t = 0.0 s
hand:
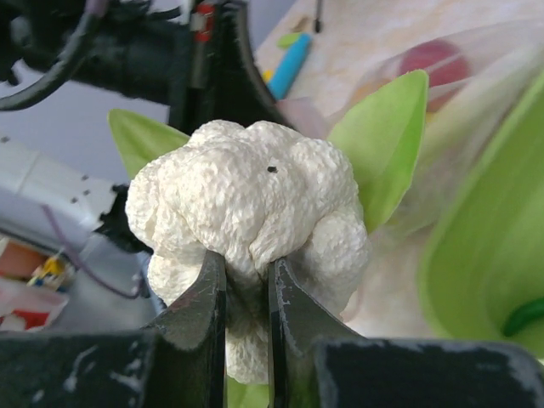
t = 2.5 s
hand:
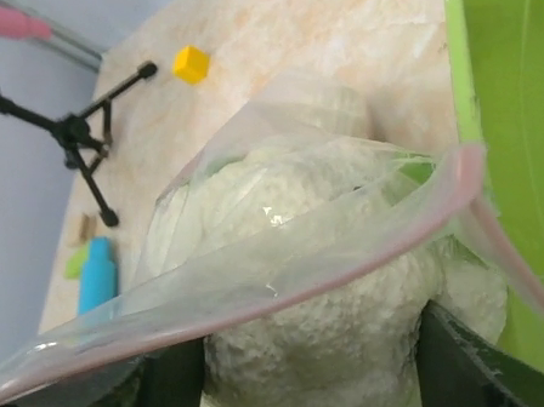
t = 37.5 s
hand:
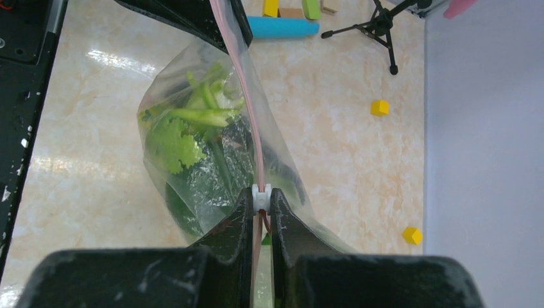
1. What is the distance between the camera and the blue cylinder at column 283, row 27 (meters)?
0.473
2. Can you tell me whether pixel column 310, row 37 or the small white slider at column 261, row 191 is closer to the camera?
small white slider at column 261, row 191
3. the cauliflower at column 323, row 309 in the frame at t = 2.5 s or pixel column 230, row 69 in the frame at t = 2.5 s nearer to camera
cauliflower at column 323, row 309 in the frame at t = 2.5 s
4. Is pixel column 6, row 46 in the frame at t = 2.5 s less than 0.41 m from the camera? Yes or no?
no
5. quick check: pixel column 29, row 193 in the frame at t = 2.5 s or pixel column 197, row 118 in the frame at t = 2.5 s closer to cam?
pixel column 197, row 118 in the frame at t = 2.5 s
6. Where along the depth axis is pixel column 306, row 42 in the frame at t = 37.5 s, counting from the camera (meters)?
0.525
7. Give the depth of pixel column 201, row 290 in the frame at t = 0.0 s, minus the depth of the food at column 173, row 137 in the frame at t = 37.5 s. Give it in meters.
-0.063
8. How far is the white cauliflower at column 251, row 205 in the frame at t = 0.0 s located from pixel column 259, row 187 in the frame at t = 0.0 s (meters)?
0.008
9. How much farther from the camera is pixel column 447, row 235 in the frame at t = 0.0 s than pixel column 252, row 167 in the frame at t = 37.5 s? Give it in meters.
0.136
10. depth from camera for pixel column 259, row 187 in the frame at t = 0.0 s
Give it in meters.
0.127
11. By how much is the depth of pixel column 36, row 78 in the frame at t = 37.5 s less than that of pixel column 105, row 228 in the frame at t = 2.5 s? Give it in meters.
0.266
